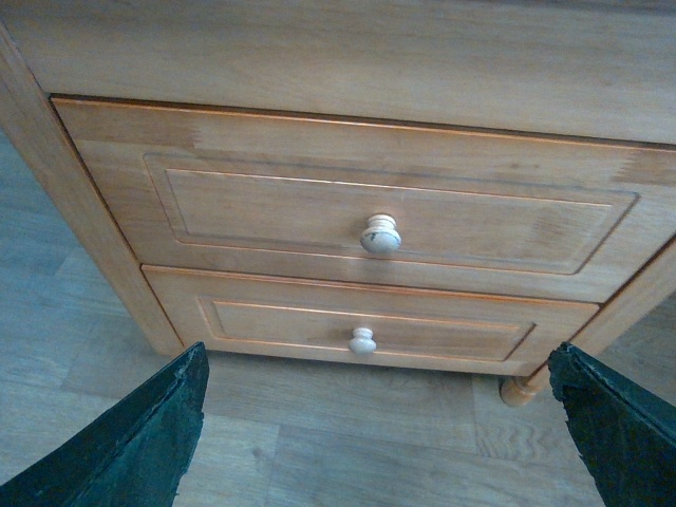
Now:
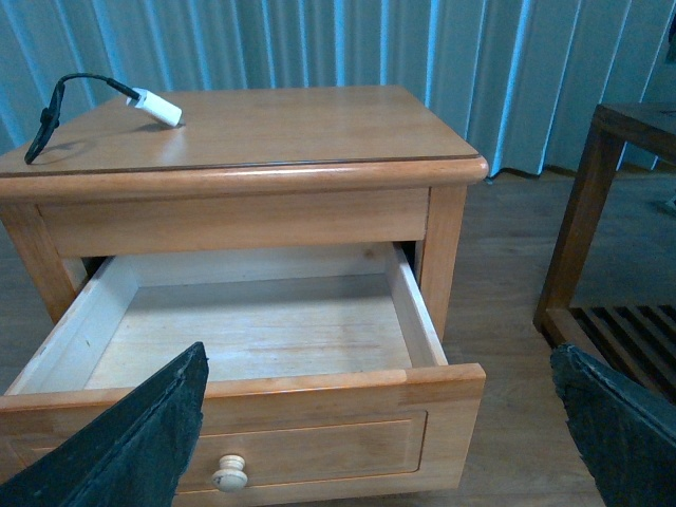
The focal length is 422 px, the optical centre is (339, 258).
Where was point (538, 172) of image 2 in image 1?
out of view
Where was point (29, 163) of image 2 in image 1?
out of view
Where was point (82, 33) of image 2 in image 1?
out of view
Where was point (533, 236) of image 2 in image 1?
out of view
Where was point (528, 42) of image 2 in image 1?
out of view
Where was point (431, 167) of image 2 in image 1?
out of view
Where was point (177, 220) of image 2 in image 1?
[277, 38]
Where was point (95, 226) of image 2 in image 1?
[101, 30]
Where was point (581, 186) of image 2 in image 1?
out of view
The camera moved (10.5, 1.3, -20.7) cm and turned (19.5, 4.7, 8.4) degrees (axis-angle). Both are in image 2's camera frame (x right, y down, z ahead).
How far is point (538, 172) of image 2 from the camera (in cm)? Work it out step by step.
Match in image 1: out of view, so can't triangulate
Estimated depth: about 170.2 cm
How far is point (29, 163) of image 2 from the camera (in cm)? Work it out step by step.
Match in image 1: out of view, so can't triangulate
Estimated depth: about 39.1 cm
